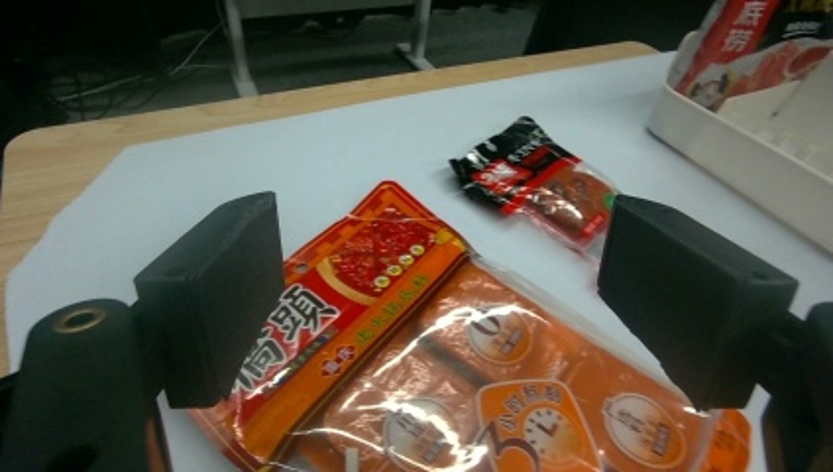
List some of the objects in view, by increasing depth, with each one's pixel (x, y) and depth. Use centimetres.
1. orange food packet: [433, 356], 21.5 cm
2. red food package: [358, 278], 25.5 cm
3. black and red snack packet: [521, 168], 34.3 cm
4. red food package: [741, 46], 35.6 cm
5. white plastic basket: [775, 146], 43.5 cm

